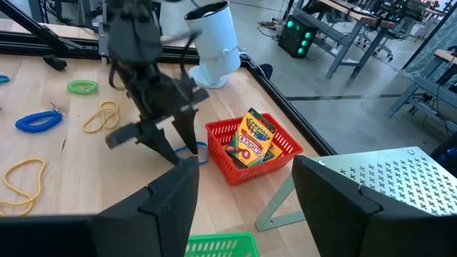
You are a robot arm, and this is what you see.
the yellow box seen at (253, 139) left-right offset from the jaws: 37 millimetres to the right
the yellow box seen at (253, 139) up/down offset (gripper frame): 116 millimetres down
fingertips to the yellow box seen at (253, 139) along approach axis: 296 millimetres
